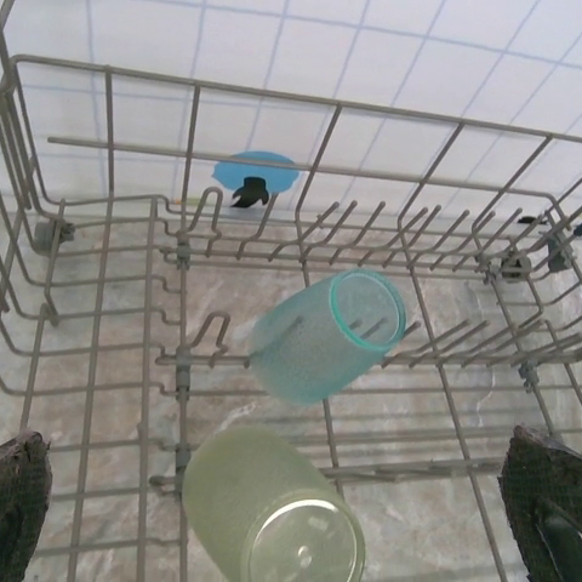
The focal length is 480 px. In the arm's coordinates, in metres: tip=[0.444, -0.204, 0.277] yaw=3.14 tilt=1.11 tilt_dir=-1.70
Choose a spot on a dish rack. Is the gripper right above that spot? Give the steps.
Dish rack: at (98, 312)
Going straight down, the gripper lands at: (175, 573)
Offset right in the picture: about -0.082 m
Offset up in the picture: about 0.179 m
Picture right, in the arm's axes = (cos(yaw), sin(yaw)) = (cos(3.14), sin(3.14)) = (-1.000, 0.002)
Picture up, in the arm's axes = (-sin(yaw), cos(yaw)) = (-0.002, -1.000)
Move = offset right * picture right + offset up * picture up = -0.082 * (-1.000, 0.002) + 0.179 * (-0.002, -1.000) = (0.082, -0.179) m
Target = tip + move = (0.444, -0.204) + (0.082, -0.179) = (0.526, -0.383) m
Length of the move = sqrt(0.082^2 + (-0.179)^2) = 0.197 m
Lined up (within 0.02 m)? 0.197 >= 0.02, so no
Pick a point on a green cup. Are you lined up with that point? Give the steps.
Green cup: at (270, 521)
Going straight down, the gripper lands at: (175, 573)
Offset right in the picture: about 0.029 m
Offset up in the picture: about 0.009 m
Picture right, in the arm's axes = (cos(yaw), sin(yaw)) = (cos(3.14), sin(3.14)) = (-1.000, 0.002)
Picture up, in the arm's axes = (-sin(yaw), cos(yaw)) = (-0.002, -1.000)
Move = offset right * picture right + offset up * picture up = 0.029 * (-1.000, 0.002) + 0.009 * (-0.002, -1.000) = (-0.029, -0.009) m
Target = tip + move = (0.444, -0.204) + (-0.029, -0.009) = (0.415, -0.213) m
Length of the move = sqrt((-0.029)^2 + (-0.009)^2) = 0.030 m
Lined up (within 0.02 m)? 0.030 >= 0.02, so no
